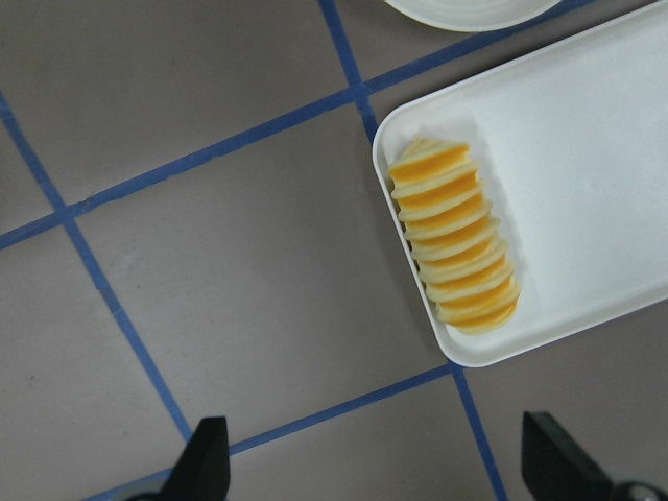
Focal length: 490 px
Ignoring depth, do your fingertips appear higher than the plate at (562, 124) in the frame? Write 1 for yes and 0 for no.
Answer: 0
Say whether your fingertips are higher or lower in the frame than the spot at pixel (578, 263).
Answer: lower
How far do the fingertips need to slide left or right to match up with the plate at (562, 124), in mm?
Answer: right by 154
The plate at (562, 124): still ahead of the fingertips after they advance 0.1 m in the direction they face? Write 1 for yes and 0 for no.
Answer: 1
